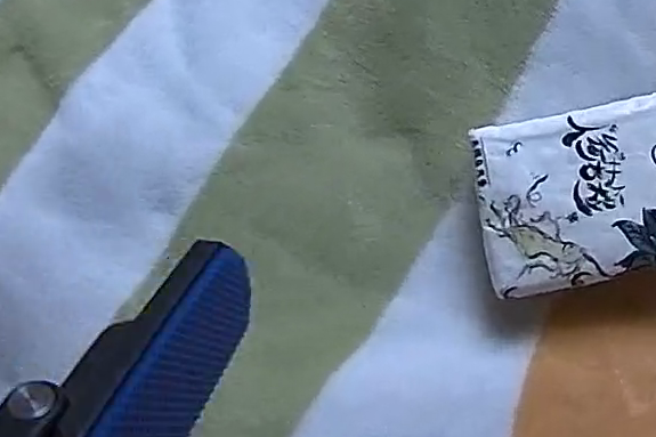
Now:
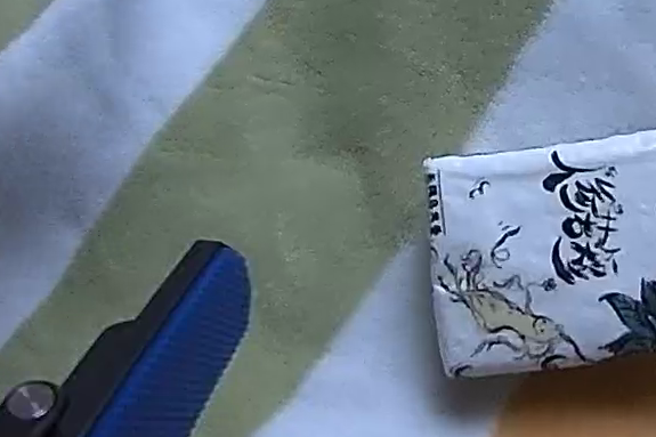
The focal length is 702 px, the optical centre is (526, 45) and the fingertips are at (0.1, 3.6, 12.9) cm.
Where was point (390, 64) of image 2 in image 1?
[429, 60]
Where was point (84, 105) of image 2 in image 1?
[168, 112]
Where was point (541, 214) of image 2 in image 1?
[563, 164]
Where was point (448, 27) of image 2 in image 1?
[474, 28]
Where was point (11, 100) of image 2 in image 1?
[97, 114]
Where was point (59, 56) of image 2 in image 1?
[138, 73]
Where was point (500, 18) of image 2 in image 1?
[516, 18]
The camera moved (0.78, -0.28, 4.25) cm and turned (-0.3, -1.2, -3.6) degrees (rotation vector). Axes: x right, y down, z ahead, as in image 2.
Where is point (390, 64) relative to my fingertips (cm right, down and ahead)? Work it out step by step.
Match in image 1: (429, 60)
Lens distortion: small
With the camera's turn undone = (429, 60) rotated by (0.3, 1.2, 3.6) degrees = (443, 51)
Shift in x = 443 − 390 = 53 px
Pixels from centre = 443 − 526 = -83 px
Depth = (focal length × move right − pixels from centre × move ahead) ÷ shift = (702 × 0.78 − (-83) × 4.25) ÷ 53 = (547.56 − (-352.75)) ÷ 53 = 900.31 ÷ 53 = 17.0 cm
Right of the camera = (x − centre x) × depth ÷ focal length = (390 − 526) × 17.0 ÷ 702 = -3.3 cm
Down from the camera = (y − centre y) × depth ÷ focal length = (64 − 45) × 17.0 ÷ 702 = 0.5 cm
From the fingertips = (right, down, depth) − fingertips = (-3.3, 0.5, 17.0) − (0.1, 3.6, 12.9) = (-3.4, -3.1, 4.1) cm
Between the fingers? no
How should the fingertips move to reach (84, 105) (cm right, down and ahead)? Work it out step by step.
Match in image 1: (168, 112)
Lens distortion: too large to triangulate
Depth by eye ≈ 16.1 cm
Right of the camera ≈ -11.9 cm
Down from the camera ≈ 1.6 cm
From the fingertips = (right, down, depth) − fingertips = (-11.9, 1.6, 16.1) − (0.1, 3.6, 12.9) = (-12.0, -2.0, 3.2) cm
Between the fingers? no
